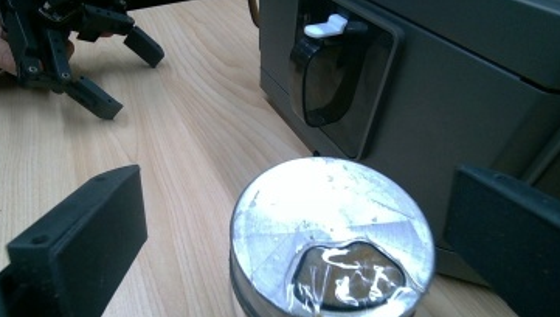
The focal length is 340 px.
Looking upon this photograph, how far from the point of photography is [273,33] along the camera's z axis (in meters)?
0.261

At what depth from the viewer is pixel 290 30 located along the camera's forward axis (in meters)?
0.237

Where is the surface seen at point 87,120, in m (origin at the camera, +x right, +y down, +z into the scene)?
(-0.167, -0.033, 0.282)

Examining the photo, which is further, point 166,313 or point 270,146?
point 270,146

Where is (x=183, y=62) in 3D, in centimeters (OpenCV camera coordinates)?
(-10.5, -10.4, 36.0)

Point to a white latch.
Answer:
(328, 25)

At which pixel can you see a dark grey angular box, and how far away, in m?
(475, 86), 0.137 m

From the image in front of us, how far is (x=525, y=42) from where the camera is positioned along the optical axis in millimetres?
118

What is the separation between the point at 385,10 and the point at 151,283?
186 millimetres

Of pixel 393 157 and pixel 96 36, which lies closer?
pixel 393 157

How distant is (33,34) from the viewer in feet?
0.809

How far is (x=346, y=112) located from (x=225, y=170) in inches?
3.85

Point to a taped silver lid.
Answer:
(332, 241)

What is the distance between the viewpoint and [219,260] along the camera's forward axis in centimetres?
19.6

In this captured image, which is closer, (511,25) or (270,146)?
(511,25)

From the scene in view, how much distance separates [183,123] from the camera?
284mm

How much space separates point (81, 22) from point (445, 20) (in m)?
0.290

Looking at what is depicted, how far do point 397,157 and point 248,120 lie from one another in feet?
0.474

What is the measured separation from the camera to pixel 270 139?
27.7 cm

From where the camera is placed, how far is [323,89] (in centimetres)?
19.3
